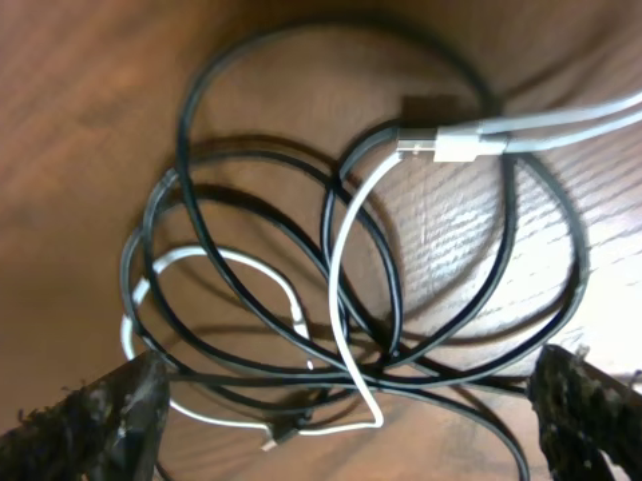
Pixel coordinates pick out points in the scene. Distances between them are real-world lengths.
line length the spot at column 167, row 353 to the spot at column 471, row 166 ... 188 mm
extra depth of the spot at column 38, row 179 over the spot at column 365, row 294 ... 30 mm
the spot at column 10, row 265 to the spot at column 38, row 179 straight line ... 66 mm
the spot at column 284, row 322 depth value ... 211 mm
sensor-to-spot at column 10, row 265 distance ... 253 mm
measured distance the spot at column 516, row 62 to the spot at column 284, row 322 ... 147 mm
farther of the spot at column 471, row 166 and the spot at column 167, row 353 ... the spot at column 167, row 353
